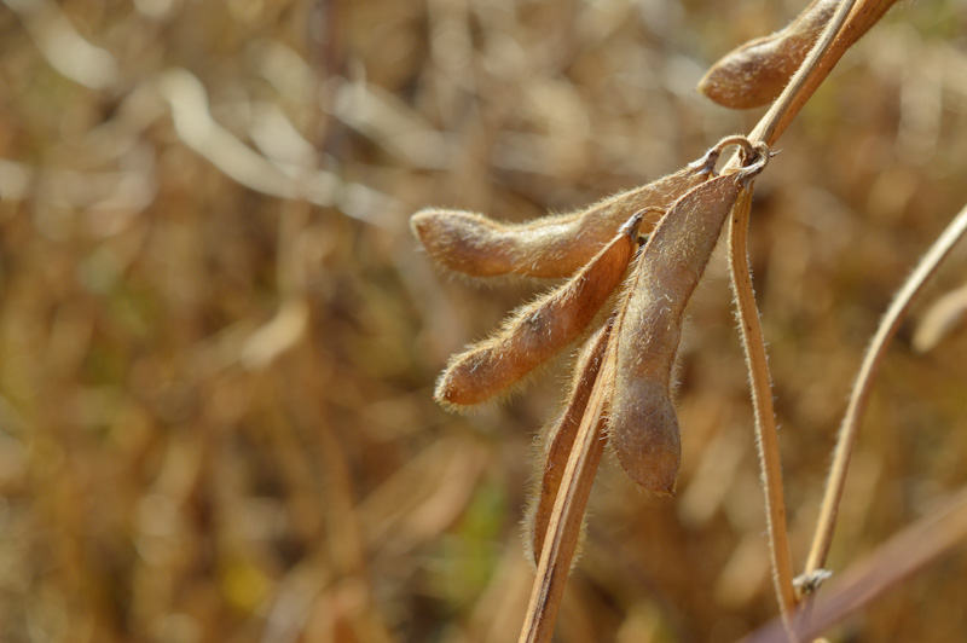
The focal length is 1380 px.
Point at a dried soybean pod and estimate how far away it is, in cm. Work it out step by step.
Pixel: (664, 326)
Edges: (627, 474), (719, 143)
Apparent size = √((719 − 627)² + (474 − 143)²) = 344 px
True size ≈ 4.2 cm
Distance = focal length × true size / apparent size = 1380 × 4.2 / 344 = 16.8 cm
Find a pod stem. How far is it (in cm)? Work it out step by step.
Pixel: (762, 403)
Edges: (740, 192), (787, 624)
Apparent size = √((787 − 740)² + (624 − 192)²) = 435 px
True size ≈ 5.9 cm
Distance = focal length × true size / apparent size = 1380 × 5.9 / 435 = 18.7 cm
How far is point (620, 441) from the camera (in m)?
0.164
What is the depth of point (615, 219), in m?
0.182
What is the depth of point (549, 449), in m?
0.180
